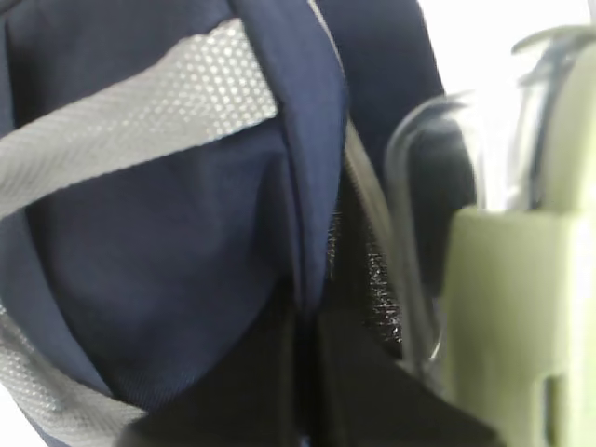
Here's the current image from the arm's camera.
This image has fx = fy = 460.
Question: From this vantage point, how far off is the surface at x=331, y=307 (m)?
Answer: 0.100 m, roughly.

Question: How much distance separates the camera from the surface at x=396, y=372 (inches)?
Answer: I'd say 3.0 in.

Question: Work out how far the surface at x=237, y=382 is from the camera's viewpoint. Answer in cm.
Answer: Its depth is about 7.1 cm.

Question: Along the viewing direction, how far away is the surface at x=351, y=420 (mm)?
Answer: Roughly 60 mm.

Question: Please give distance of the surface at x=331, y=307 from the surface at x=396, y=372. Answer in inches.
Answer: Somewhere around 1.0 in.

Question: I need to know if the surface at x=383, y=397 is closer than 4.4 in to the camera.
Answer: Yes

